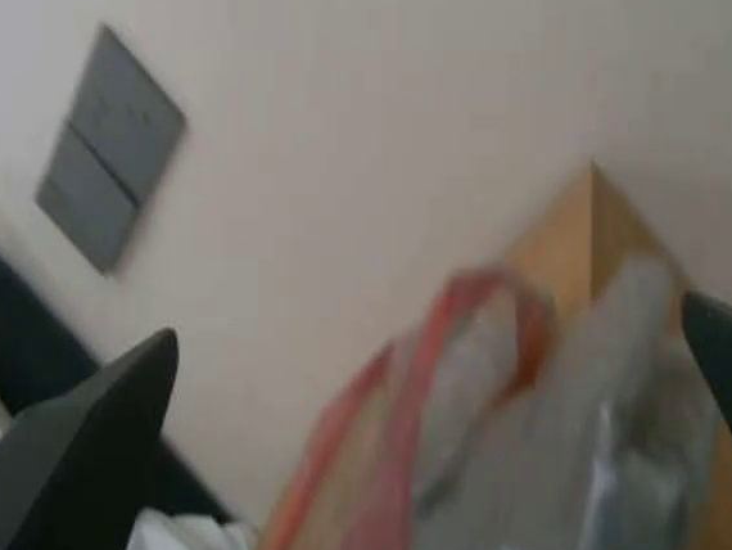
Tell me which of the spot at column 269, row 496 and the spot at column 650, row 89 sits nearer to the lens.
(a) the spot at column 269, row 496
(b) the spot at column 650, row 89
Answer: b
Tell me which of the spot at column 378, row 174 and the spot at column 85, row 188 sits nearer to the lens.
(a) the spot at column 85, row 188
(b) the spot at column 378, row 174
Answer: b
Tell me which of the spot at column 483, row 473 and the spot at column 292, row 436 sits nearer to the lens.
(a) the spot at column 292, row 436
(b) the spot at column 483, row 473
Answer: b
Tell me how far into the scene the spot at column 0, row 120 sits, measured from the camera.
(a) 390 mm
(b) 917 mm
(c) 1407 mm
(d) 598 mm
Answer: d
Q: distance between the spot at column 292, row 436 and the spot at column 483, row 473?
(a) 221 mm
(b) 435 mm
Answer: b
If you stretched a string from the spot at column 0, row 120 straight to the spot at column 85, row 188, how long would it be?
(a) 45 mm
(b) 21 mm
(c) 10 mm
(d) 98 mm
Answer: d
